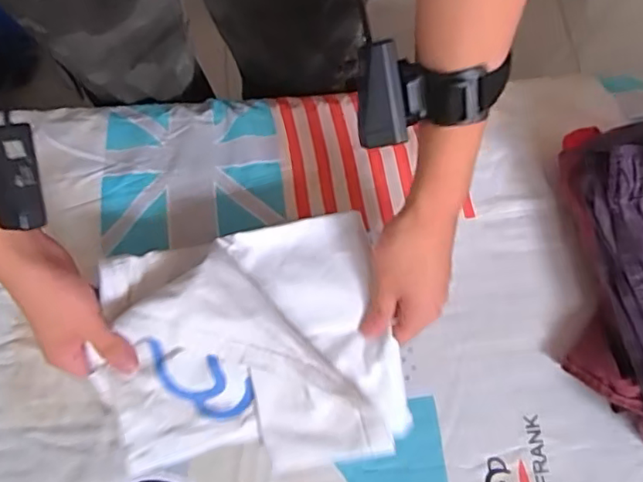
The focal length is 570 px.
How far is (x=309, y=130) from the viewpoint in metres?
0.66

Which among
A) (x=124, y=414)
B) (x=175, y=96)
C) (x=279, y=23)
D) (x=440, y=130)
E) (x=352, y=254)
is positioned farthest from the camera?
(x=175, y=96)

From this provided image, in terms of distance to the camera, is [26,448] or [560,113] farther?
[560,113]

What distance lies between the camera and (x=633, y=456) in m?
0.56

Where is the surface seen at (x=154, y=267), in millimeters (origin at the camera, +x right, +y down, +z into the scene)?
(-152, 24, 510)

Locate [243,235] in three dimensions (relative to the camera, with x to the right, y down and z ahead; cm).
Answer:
(-7.4, -0.5, 53.0)

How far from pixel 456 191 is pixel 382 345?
157 mm

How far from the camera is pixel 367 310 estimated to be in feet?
1.71

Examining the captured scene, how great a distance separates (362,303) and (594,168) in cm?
24.7

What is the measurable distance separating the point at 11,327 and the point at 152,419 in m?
0.19

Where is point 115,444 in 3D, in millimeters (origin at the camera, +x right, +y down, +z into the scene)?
(-192, 190, 513)

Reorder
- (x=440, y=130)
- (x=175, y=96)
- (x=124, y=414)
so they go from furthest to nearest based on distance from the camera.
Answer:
(x=175, y=96), (x=124, y=414), (x=440, y=130)

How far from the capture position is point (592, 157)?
1.840 ft

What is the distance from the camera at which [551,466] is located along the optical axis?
547 mm

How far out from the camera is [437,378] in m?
0.56

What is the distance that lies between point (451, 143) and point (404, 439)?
28.7 cm

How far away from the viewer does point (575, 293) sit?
0.61m

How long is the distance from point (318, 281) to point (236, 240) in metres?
0.08

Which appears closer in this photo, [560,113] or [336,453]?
[336,453]

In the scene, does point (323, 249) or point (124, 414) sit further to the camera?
point (323, 249)

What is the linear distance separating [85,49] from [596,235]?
1.767ft

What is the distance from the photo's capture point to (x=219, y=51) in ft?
4.17

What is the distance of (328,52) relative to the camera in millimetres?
675
